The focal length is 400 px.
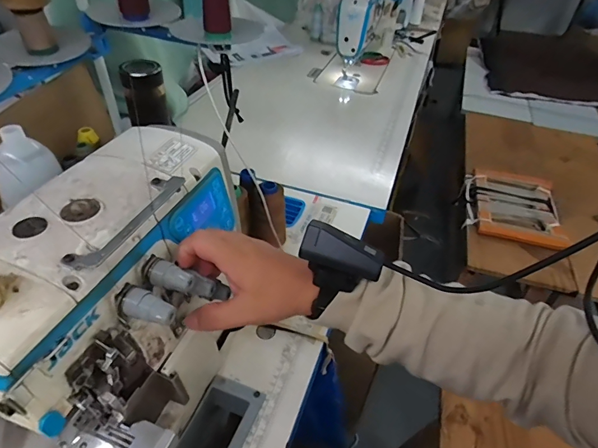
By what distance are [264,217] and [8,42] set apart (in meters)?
0.40

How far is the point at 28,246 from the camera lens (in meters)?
0.29

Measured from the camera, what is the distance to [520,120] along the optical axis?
1877 mm

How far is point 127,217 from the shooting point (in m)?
0.33

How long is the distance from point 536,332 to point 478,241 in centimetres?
87.0

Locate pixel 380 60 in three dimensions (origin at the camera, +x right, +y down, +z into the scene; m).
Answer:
(0.275, -0.548, 1.346)

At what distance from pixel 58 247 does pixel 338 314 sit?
227 mm

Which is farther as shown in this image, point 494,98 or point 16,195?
point 494,98

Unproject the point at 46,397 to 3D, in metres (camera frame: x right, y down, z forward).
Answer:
(-0.169, 0.116, 0.268)

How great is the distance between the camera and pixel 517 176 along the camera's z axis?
54.78 inches

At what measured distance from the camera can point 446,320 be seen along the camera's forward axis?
34.7 centimetres

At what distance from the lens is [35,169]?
0.40m

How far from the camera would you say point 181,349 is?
17.51 inches

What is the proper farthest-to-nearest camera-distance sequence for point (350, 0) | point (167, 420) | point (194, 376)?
point (350, 0) > point (194, 376) > point (167, 420)

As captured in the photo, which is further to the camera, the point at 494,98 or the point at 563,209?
the point at 494,98

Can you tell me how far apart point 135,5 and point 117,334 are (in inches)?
18.55

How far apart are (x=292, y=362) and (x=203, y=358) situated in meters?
0.11

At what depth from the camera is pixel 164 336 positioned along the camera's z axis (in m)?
0.37

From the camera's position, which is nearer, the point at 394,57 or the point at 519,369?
the point at 519,369

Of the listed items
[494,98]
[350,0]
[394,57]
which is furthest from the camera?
[494,98]

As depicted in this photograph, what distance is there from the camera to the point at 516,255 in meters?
1.12

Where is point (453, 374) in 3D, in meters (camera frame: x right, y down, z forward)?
(0.136, 0.133, 0.353)

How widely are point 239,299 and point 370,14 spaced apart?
98.4cm
